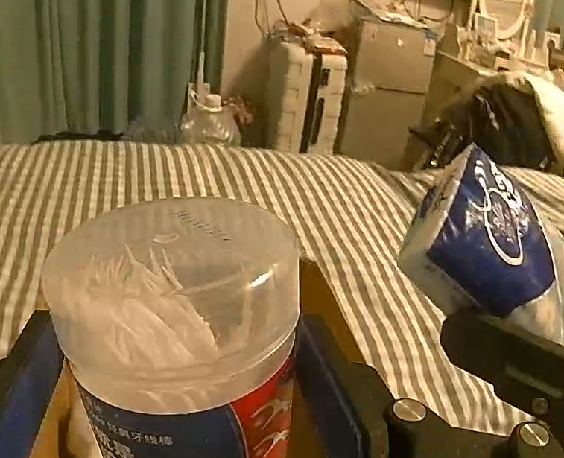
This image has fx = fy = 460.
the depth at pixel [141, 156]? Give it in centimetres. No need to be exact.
about 68 cm
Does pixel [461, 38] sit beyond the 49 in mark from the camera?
yes
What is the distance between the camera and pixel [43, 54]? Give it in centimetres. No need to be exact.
about 192 cm
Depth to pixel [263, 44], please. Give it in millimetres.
about 2161 mm
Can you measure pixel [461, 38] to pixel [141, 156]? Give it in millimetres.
about 2040 mm
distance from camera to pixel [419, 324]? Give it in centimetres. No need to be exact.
about 49 cm
